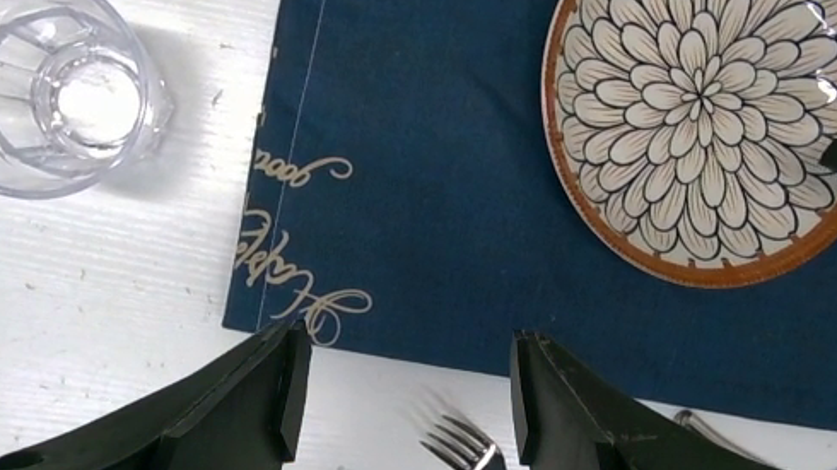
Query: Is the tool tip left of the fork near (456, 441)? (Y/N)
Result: Y
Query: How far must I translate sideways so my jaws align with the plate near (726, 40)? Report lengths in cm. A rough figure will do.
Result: Something like 17 cm right.
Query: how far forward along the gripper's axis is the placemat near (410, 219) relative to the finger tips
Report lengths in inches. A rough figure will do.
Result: 7 in or so.
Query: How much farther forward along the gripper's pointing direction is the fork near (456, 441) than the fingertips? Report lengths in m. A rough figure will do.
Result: 0.09 m more.
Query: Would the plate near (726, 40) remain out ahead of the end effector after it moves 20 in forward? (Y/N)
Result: N
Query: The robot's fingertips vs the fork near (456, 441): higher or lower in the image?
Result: The robot's fingertips are higher in the image.
